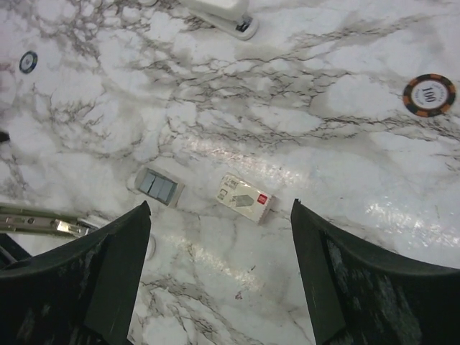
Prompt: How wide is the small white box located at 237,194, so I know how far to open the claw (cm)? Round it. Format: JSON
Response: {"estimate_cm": 3}

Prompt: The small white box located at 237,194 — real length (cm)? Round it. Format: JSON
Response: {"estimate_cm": 5}

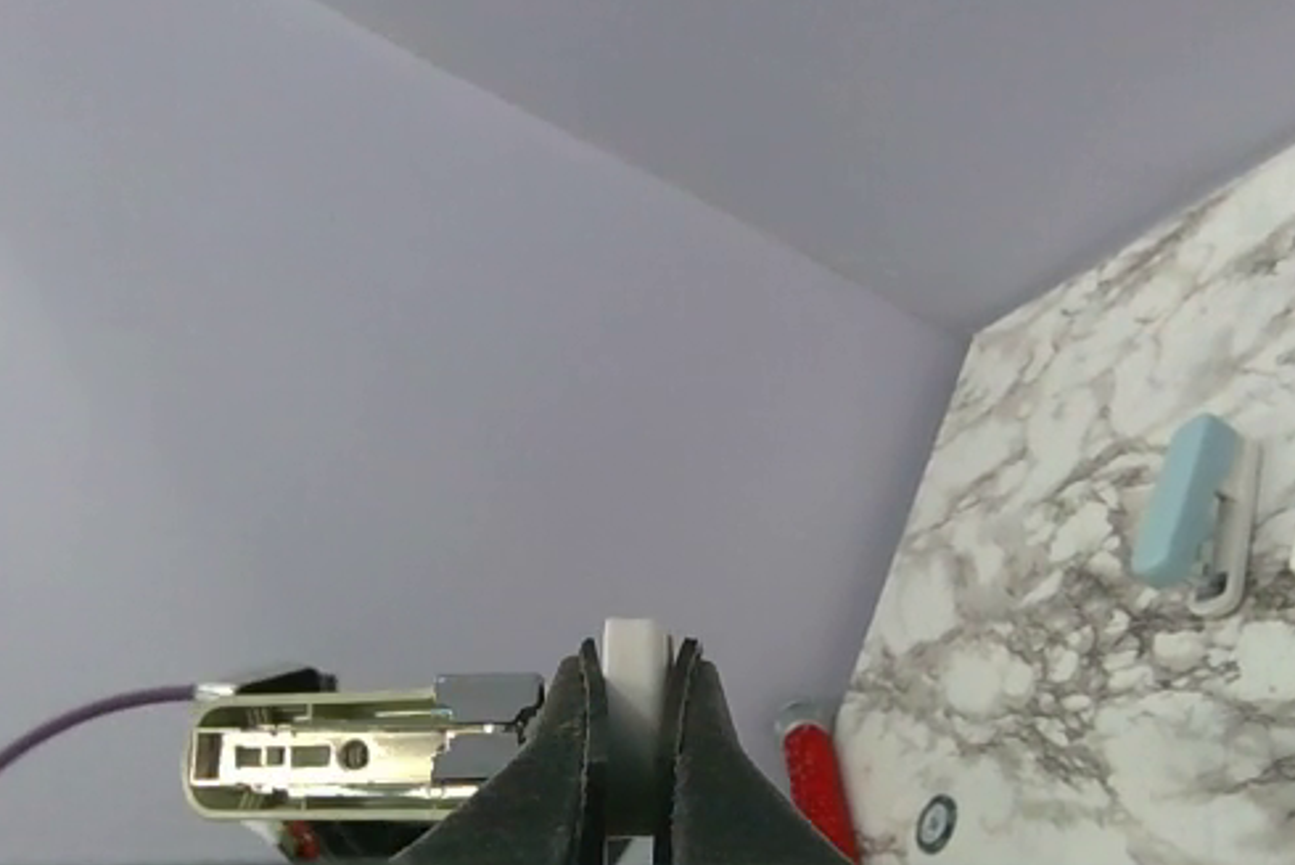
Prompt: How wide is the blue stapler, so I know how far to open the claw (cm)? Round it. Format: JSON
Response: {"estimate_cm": 5}

